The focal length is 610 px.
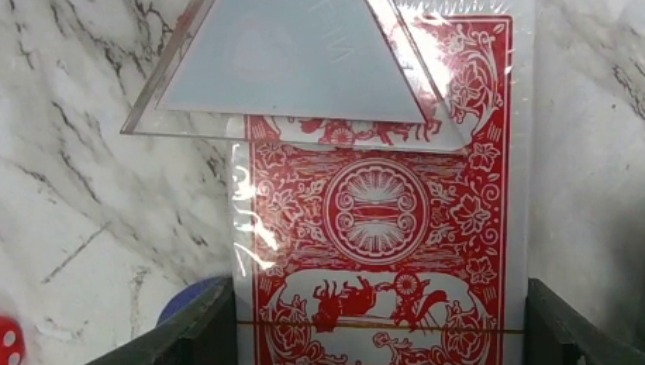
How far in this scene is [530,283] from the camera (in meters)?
0.13

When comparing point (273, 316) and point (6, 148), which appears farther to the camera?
point (6, 148)

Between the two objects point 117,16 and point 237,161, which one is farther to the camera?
point 117,16

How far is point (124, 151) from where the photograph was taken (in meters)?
0.18

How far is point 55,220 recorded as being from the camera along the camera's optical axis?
0.19 meters

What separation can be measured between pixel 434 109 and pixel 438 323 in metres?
0.04

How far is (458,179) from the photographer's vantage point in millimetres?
123

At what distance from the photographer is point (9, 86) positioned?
182 mm

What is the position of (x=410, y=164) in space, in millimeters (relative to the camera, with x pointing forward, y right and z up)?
(124, 18, 4)

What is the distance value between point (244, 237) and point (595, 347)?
0.243 feet

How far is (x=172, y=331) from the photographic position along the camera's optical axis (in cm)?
10.9

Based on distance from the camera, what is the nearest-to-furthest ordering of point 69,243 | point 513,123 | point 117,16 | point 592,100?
point 513,123
point 592,100
point 117,16
point 69,243

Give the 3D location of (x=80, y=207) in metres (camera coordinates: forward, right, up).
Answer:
(0.187, -0.069, -0.008)

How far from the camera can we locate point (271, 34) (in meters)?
0.13

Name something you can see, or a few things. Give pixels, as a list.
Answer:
- blue button (188, 300)

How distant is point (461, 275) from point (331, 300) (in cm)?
2.8

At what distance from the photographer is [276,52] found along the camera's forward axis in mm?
126

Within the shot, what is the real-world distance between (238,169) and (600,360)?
0.263 ft
